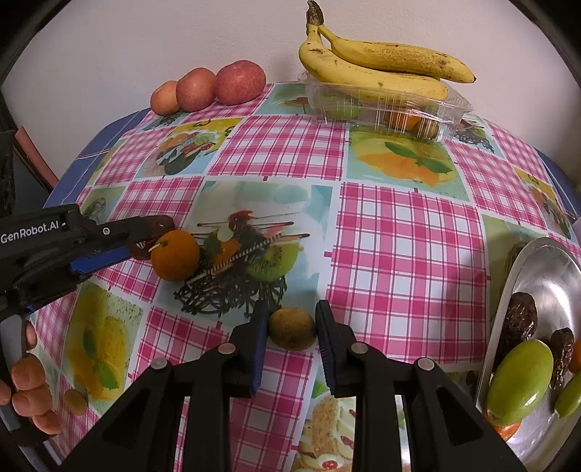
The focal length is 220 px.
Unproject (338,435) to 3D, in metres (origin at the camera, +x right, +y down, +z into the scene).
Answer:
(0.028, 0.104, 0.090)

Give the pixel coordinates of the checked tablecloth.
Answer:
(399,236)

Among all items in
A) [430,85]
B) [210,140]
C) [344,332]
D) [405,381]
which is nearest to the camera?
[405,381]

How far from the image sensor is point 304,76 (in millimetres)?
175

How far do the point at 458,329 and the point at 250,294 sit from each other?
0.14 meters

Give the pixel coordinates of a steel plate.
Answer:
(559,276)

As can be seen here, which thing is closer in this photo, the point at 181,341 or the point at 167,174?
the point at 181,341

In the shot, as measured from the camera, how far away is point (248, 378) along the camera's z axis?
6.8 cm

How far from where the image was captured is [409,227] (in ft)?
0.46

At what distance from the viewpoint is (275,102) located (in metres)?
0.26

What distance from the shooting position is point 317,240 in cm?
14.6

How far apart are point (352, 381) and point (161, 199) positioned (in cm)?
21.5

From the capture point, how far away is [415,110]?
0.16 metres

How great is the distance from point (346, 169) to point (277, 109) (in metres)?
0.16

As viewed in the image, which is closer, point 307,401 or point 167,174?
point 307,401

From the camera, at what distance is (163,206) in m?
0.18

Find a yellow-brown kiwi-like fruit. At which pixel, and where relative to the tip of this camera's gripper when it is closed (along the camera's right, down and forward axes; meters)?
[292,328], offset (0.000, 0.003, -0.022)

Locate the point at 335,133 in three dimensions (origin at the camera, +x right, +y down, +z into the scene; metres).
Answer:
(0.047, -0.118, 0.201)

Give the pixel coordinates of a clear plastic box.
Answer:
[391,109]

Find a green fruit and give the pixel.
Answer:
[520,378]

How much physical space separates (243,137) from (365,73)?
14.3cm

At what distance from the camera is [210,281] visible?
5.72 inches
